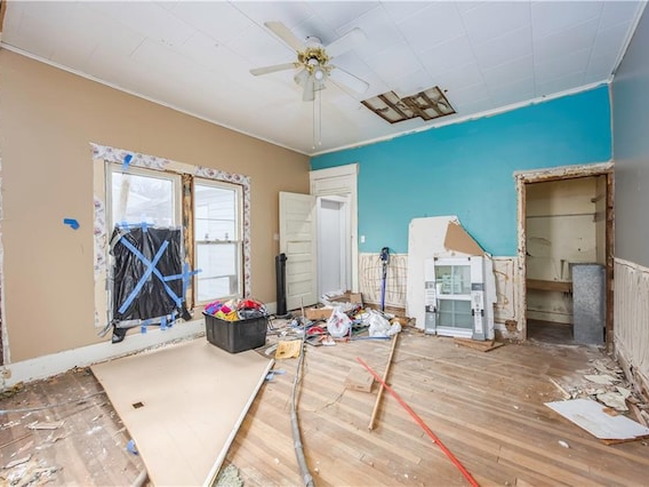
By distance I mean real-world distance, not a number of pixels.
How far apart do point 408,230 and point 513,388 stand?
2.54 metres

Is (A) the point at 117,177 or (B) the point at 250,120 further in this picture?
(B) the point at 250,120

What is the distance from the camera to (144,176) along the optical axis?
352cm

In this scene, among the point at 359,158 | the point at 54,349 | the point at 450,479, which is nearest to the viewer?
the point at 450,479

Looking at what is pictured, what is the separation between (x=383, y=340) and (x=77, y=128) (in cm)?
411

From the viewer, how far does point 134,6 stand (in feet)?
7.03

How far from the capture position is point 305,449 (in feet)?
5.66

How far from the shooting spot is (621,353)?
8.38ft

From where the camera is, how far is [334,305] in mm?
4818

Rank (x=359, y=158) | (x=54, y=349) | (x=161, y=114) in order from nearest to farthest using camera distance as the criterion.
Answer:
(x=54, y=349) < (x=161, y=114) < (x=359, y=158)

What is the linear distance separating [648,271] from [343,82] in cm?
286

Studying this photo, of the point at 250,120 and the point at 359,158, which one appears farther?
the point at 359,158

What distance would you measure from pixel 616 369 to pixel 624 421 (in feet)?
3.33

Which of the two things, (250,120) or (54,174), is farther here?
(250,120)

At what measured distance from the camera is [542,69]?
8.99ft

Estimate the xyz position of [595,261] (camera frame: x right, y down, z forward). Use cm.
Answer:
(392, 25, 382)

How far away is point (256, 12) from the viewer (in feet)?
7.00

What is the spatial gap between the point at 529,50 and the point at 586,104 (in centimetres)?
122

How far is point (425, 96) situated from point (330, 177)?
2323 mm

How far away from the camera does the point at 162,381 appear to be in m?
2.66

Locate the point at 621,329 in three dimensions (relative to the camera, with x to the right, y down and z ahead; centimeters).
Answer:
(294, 85, 260)

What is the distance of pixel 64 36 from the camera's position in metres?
2.49

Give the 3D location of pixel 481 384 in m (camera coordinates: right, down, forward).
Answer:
(1.39, 1.24, 2.40)
